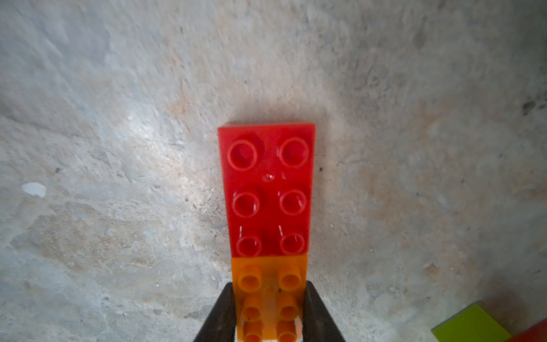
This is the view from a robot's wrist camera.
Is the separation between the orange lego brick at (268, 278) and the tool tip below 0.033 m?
Yes

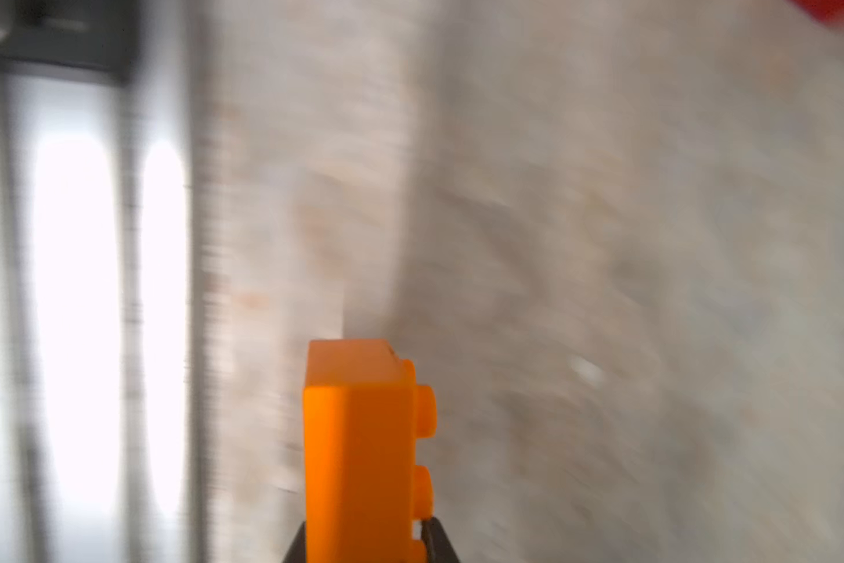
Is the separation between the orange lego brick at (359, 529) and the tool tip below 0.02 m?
No

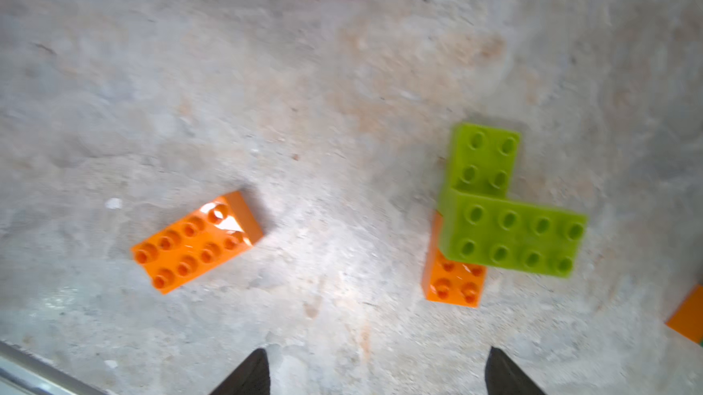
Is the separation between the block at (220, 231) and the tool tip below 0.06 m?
No

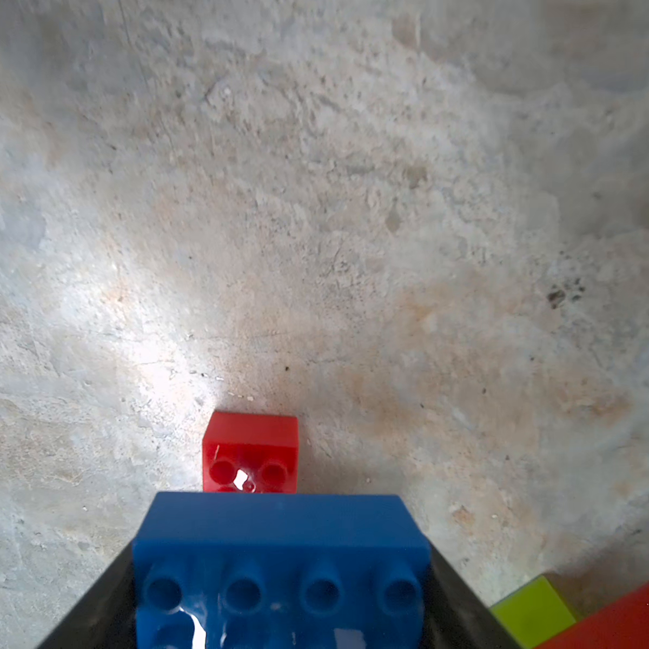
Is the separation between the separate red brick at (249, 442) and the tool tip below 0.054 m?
Yes

